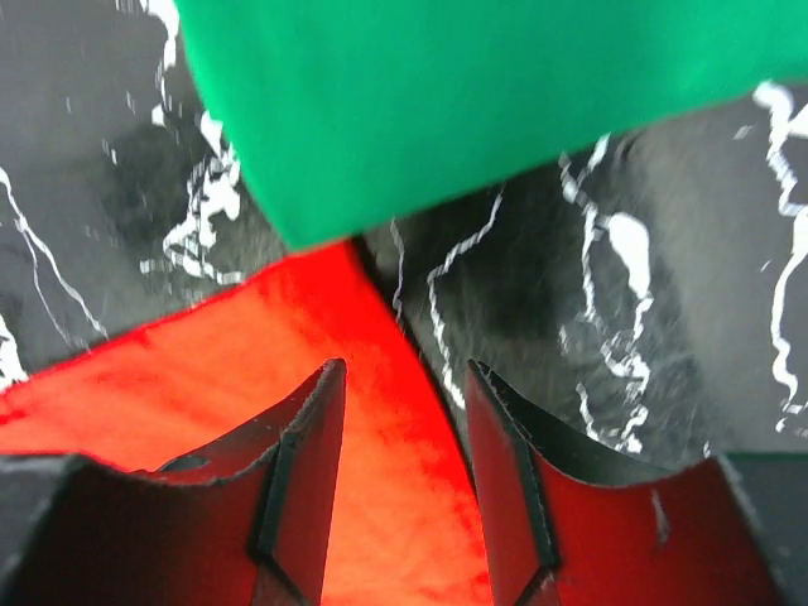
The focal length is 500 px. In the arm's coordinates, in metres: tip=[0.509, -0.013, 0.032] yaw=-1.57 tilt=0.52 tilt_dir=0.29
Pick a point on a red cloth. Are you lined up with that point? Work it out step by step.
Red cloth: pixel (153, 394)
Going straight down, the gripper lands at: (413, 343)
Offset right in the picture ≈ -0.105 m
Offset up in the picture ≈ -0.030 m
Picture right, in the arm's axes = (cos(yaw), sin(yaw)) = (cos(-1.57), sin(-1.57)) = (0.001, -1.000)
Picture up, in the arm's axes = (-sin(yaw), cos(yaw)) = (1.000, 0.001)
Move = offset right * picture right + offset up * picture up = -0.105 * (0.001, -1.000) + (-0.030) * (1.000, 0.001) = (-0.030, 0.105) m
New position = tip + move = (0.509, -0.013) + (-0.030, 0.105) = (0.479, 0.092) m
Distance to move = sqrt((-0.030)^2 + 0.105^2) = 0.109 m
Lined up (within 0.02 m)? 0.109 >= 0.02, so no
